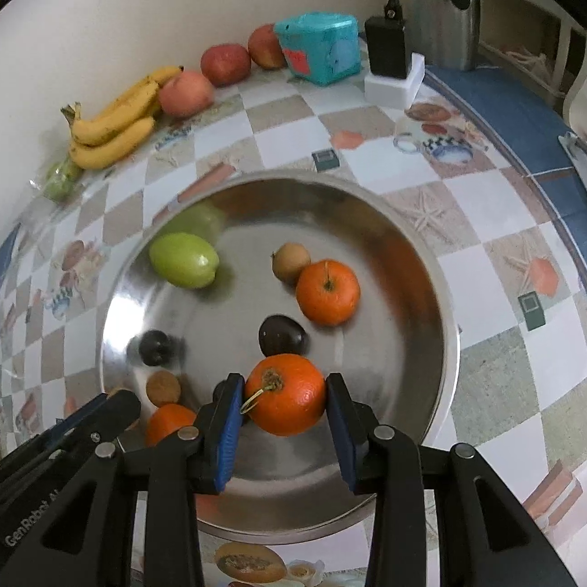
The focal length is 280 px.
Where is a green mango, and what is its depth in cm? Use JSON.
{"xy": [184, 266], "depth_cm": 17.6}
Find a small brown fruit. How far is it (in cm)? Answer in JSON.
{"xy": [291, 260], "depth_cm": 16.4}
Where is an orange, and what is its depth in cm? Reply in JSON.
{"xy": [285, 393], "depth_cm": 10.6}
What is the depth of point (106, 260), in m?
0.25
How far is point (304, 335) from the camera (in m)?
0.16
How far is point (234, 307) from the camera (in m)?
0.19
